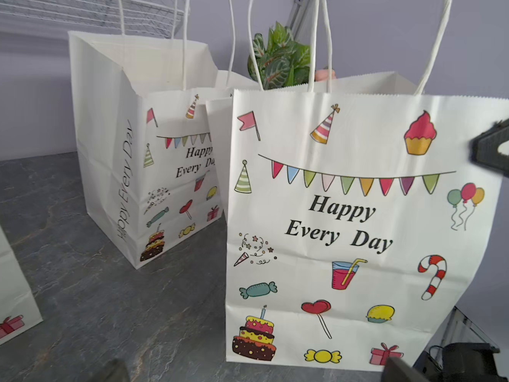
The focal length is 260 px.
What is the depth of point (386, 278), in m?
0.214
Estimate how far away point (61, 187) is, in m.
0.478
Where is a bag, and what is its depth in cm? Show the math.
Location: (357, 228)
Endpoints: (229, 174), (499, 190)
Span in the image = √((499 - 229)² + (190 - 174)²) = 270 px
Real span ≈ 18.8 cm
Distance from the camera = focal length × real span / span in the image = 260 × 18.8 / 270 = 18.1 cm
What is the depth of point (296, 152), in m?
0.183
